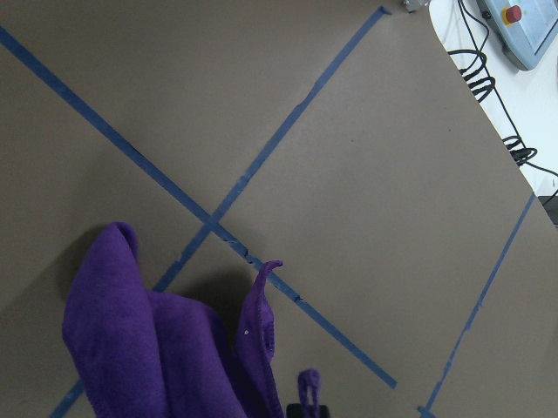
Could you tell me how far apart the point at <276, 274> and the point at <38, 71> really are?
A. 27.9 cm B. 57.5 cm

A

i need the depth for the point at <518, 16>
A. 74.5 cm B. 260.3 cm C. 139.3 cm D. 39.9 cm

A

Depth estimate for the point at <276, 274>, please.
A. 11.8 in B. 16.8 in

B

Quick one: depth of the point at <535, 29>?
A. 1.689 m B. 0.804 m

B

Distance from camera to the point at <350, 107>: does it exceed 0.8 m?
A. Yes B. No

B

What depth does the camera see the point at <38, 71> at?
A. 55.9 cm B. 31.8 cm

B

